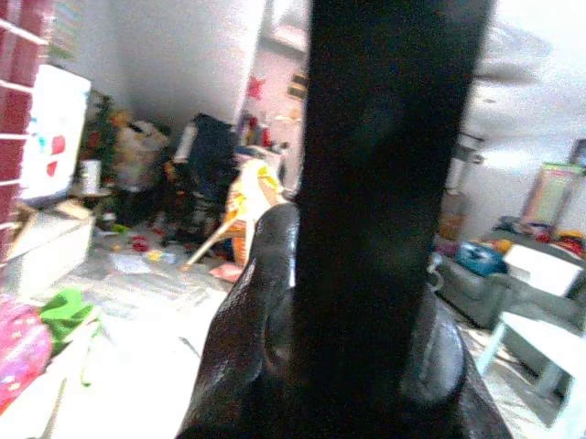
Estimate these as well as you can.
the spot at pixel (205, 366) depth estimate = 6.3 centimeters.
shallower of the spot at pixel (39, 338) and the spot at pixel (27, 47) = The spot at pixel (27, 47).
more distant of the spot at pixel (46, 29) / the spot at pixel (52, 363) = The spot at pixel (52, 363).
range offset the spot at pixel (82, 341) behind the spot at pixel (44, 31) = 56.0 centimeters.
